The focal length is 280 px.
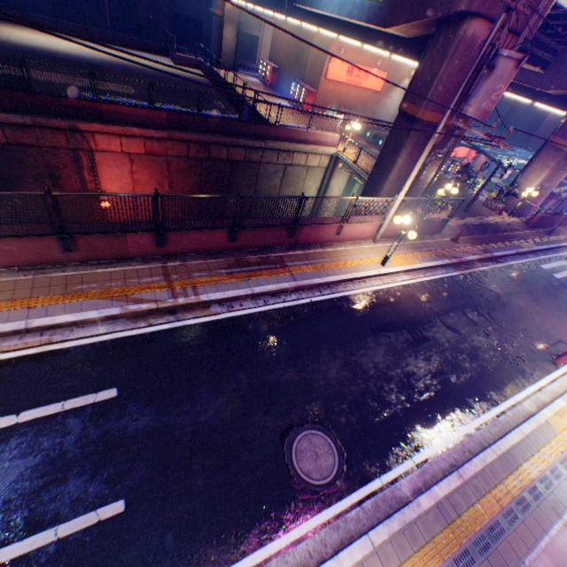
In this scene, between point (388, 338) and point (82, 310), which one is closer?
point (82, 310)

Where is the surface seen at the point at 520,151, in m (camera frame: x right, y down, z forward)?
(33.80, -18.89, 40.44)

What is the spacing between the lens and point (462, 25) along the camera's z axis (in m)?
9.60

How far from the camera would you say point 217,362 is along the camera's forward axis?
719cm

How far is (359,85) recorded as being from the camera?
26953 millimetres

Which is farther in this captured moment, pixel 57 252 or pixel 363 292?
pixel 363 292

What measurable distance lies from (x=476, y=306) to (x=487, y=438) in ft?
19.4

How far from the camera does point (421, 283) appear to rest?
39.6 ft

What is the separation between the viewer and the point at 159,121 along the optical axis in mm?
15734

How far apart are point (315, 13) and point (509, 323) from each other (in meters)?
20.3

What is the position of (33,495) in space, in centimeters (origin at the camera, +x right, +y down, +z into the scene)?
(-415, 352, 470)

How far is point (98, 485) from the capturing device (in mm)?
4992

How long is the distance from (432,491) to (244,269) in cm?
756

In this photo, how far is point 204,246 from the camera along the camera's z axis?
9539 millimetres

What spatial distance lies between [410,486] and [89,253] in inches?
394

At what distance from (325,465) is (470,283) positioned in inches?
439

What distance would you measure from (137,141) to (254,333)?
14119 mm

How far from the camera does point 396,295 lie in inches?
434

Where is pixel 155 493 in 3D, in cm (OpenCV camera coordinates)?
(-230, 377, 510)

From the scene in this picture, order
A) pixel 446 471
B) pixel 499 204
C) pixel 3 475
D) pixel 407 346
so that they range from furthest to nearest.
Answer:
pixel 499 204
pixel 407 346
pixel 446 471
pixel 3 475

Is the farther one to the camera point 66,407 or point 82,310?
point 82,310

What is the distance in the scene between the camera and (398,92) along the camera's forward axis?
96.4 ft

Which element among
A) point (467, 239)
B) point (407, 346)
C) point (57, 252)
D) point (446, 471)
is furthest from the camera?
point (467, 239)
